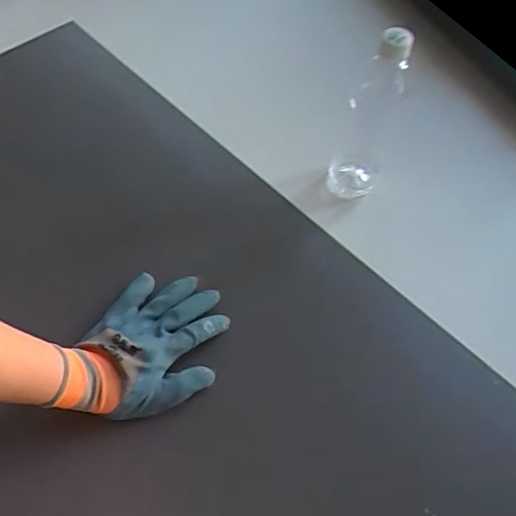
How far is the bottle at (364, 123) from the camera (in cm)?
59.4
